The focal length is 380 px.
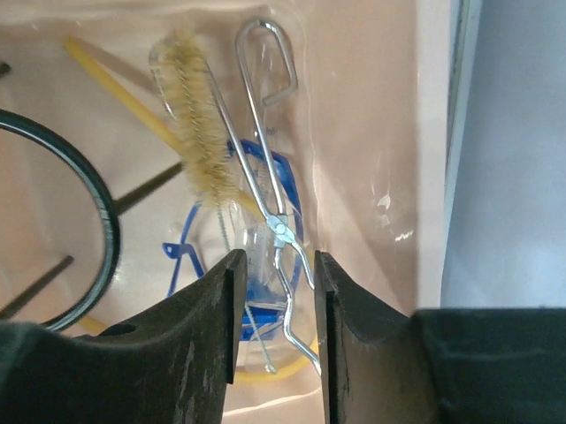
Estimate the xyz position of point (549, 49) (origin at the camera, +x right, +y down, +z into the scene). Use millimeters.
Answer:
(174, -107, 242)

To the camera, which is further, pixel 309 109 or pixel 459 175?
pixel 459 175

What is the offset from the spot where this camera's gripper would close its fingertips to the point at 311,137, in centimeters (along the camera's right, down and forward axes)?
(1.8, -6.3, 8.0)

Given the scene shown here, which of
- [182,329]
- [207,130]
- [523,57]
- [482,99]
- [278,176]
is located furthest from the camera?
[482,99]

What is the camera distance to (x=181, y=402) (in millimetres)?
67

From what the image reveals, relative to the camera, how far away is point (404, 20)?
118 mm

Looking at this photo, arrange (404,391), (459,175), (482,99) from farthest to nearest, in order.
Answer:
(459,175) → (482,99) → (404,391)

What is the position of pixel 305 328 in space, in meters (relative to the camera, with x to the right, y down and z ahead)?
(0.016, 0.081, 0.269)

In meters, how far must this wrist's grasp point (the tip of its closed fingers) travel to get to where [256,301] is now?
0.097

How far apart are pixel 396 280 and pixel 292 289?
0.097 m

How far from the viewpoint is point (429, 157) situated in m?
0.126

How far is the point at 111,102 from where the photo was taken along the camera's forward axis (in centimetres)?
23.0

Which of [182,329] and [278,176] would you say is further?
[278,176]

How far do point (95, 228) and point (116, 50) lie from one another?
111 mm

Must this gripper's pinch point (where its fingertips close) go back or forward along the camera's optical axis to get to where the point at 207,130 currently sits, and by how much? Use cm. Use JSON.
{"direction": "forward", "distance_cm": 6.0}

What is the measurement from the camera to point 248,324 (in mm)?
242

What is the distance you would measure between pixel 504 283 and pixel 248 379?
21.0cm

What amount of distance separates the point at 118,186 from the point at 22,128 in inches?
5.22

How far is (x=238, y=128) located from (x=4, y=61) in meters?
0.132

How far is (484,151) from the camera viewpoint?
305 millimetres

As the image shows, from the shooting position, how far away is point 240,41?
218 mm

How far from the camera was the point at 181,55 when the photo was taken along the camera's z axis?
0.205 m

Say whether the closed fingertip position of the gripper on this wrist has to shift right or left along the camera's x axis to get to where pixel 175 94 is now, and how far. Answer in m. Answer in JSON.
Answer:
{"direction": "left", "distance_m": 0.056}

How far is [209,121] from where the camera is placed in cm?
20.9

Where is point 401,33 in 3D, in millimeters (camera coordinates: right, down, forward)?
(38, -58, 122)

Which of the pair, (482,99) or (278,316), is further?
(482,99)

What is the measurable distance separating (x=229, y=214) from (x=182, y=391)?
0.575 ft
